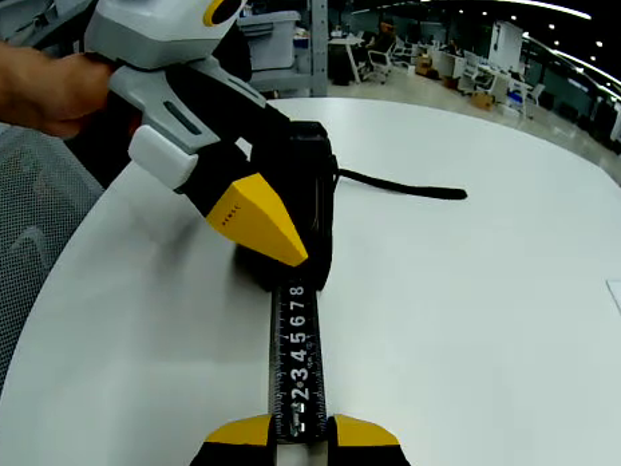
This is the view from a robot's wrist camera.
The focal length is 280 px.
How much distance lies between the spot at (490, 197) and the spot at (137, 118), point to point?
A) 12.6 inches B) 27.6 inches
A
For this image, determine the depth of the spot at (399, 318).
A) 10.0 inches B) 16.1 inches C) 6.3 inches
C
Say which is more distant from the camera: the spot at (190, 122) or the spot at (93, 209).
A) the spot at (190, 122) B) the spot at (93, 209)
B
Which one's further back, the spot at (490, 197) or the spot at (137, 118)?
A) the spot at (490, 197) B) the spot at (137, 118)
A
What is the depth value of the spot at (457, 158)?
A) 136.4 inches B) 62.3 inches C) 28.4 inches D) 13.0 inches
D
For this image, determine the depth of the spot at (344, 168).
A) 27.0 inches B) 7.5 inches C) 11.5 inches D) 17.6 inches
C
